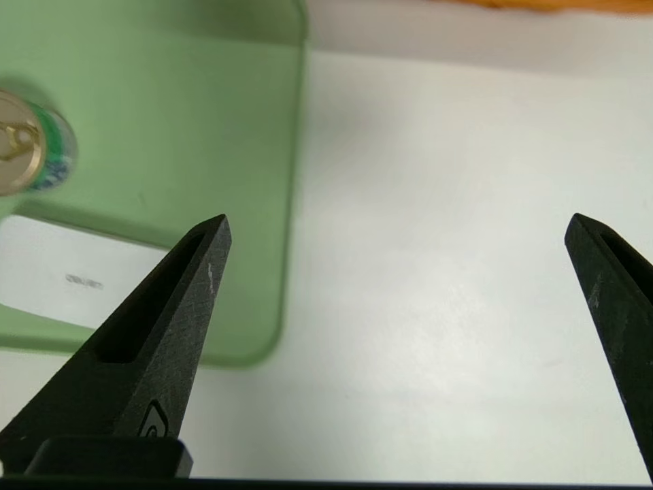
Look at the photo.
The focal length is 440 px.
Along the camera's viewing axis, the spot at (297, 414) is 32.9 cm out.
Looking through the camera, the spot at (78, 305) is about 29.6 cm away.
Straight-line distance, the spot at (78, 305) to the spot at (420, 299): 22.9 cm.
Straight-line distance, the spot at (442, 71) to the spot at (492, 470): 29.7 cm.
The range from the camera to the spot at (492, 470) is 32.4 cm.
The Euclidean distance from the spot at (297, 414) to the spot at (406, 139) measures 21.6 cm.
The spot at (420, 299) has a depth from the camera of 31.7 cm.
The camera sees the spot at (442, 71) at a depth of 30.4 cm.
